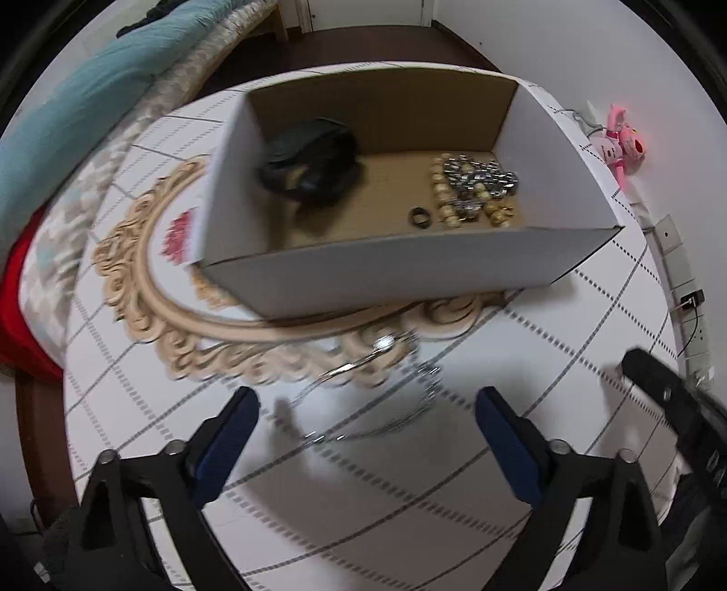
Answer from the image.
depth of the spot at pixel <290, 237>

159mm.

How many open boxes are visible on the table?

One.

The open cardboard box located at <410, 263> or the spot at pixel <341, 379>: which one is nearer the camera?

The open cardboard box located at <410, 263> is closer to the camera.

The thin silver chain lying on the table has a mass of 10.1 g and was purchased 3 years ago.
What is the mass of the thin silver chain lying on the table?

The mass of the thin silver chain is 10.1 g.

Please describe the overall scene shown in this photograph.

The photograph shows an indoor room with a white table whose surface bears a pattern of dark lines and an ornate tan scroll design. An open box containing a dark object and some beaded and metallic jewellery stands on the table, and a thin silver chain lies in front of it. Bedding is visible on the left, and a pink toy is near the wall on the right.

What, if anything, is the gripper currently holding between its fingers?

Nothing.

For the log: distance between the spot at pixel <421, 438> and the open cardboard box located at <410, 263>?

The distance is about 86mm.

Work out how far the spot at pixel <287, 509> is from the spot at pixel <341, 379>.

Approximately 80mm.

